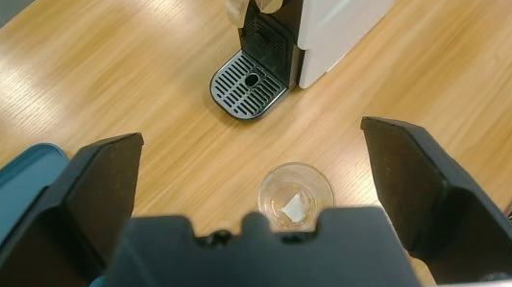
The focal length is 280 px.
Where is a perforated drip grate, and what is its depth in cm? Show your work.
Pixel: (243, 87)
Edge pixels: (223, 66), (265, 109)
Size in the image = sqrt((265 - 223)^2 + (109 - 66)^2) = 60 px
Real size ≈ 8.0 cm
Depth = focal length * real size / size in the image = 280 * 8.0 / 60 = 37.3 cm
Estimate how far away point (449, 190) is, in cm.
7.3
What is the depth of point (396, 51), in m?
0.39
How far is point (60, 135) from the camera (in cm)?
38.6
